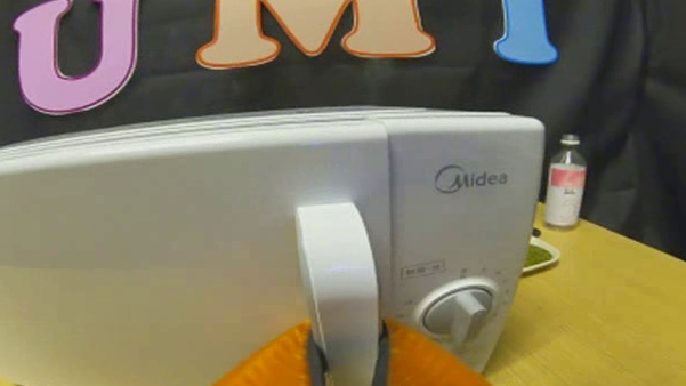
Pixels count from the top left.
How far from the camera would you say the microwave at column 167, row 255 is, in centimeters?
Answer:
approximately 12.5 cm
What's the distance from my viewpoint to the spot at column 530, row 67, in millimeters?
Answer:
approximately 608 mm
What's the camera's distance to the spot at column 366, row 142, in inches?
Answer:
approximately 4.8 in
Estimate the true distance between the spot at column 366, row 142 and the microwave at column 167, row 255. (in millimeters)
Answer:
approximately 88 mm
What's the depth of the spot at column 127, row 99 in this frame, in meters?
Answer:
approximately 0.482 m
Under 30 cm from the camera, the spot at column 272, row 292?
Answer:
yes
